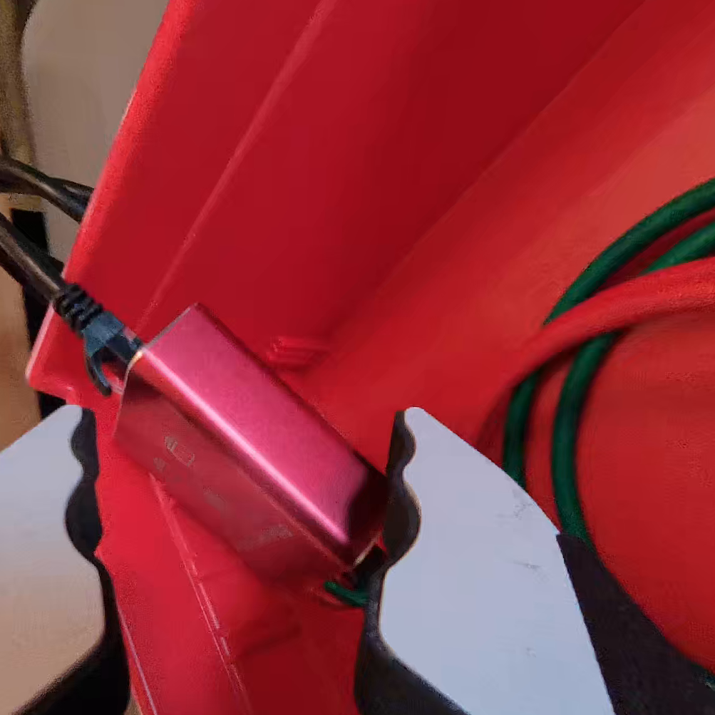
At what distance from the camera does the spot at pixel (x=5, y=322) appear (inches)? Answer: 13.1in
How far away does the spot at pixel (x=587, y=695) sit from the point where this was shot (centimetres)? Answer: 6.7cm
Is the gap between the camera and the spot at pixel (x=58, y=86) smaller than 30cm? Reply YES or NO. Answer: NO
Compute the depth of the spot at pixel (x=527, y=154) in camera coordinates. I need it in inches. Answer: 6.9in
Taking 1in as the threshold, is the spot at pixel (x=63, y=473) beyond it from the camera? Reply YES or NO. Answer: YES
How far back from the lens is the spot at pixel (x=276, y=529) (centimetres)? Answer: 12.5cm
